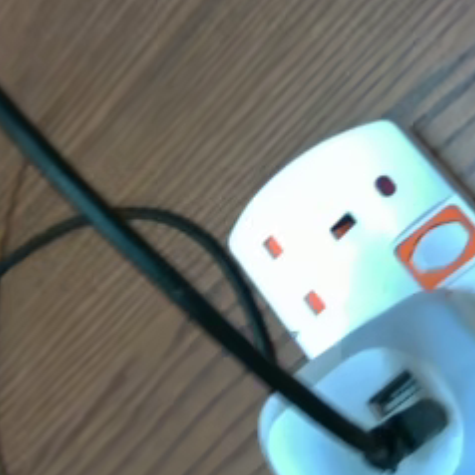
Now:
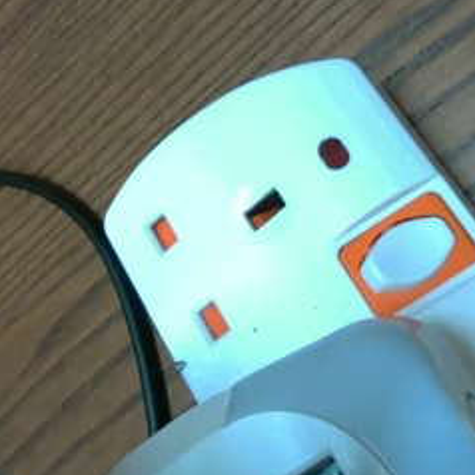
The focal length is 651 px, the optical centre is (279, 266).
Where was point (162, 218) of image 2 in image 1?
[271, 237]
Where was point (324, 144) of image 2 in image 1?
[378, 180]
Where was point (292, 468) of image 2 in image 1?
[385, 379]
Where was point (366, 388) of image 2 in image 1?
[423, 331]
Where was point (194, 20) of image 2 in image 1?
[269, 89]
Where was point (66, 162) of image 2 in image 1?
[181, 198]
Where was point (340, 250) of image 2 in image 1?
[395, 248]
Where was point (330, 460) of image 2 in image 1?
[406, 373]
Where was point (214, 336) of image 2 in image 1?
[316, 312]
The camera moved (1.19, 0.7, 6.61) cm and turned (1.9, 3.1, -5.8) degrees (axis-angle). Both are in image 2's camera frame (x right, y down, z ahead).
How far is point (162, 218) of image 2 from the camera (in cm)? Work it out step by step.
In image 1: (271, 237)
Lens distortion: small
With the camera's turn undone = (271, 237) rotated by (-1.9, -3.1, 5.8) degrees = (238, 256)
Shift in x = 238 - 162 = 76 px
Pixels from centre = 238 - 279 = -41 px
Depth = (focal length × move right - pixels from centre × move ahead) / shift = (651 × 1.19 - (-41) × 6.61) / 76 = (774.69 - (-271.01)) / 76 = 1045.7 / 76 = 13.8 cm
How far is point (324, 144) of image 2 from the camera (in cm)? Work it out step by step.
In image 1: (378, 180)
Lens distortion: small
With the camera's turn undone = (378, 180) rotated by (-1.9, -3.1, 5.8) degrees = (349, 211)
Shift in y = 211 - 144 = 67 px
Pixels from centre = 211 - 266 = -55 px
Depth = (focal length × move down - pixels from centre × move ahead) / shift = (651 × 0.7 - (-55) × 6.61) / 67 = (455.7 - (-363.55)) / 67 = 819.25 / 67 = 12.2 cm
